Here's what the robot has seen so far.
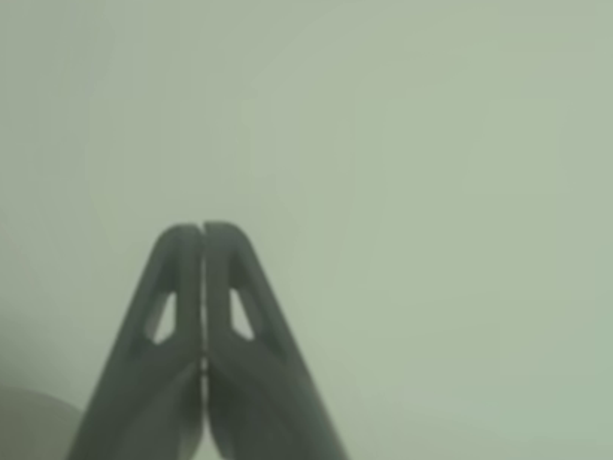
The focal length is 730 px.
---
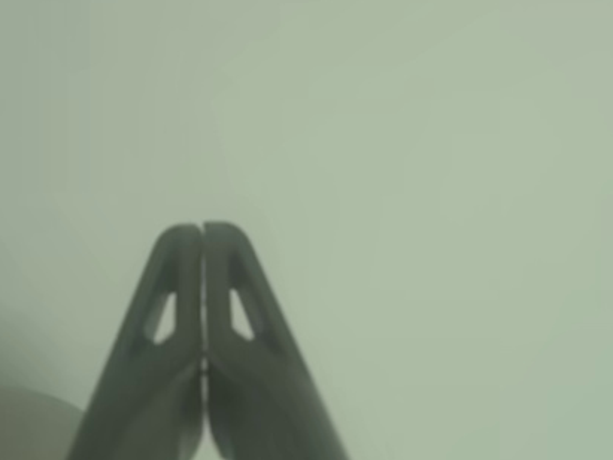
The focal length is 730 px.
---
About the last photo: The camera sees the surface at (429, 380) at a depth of 97cm.
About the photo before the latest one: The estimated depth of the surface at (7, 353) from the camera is 93cm.
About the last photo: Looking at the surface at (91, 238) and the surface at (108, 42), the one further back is the surface at (91, 238).
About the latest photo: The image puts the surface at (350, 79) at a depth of 74cm.
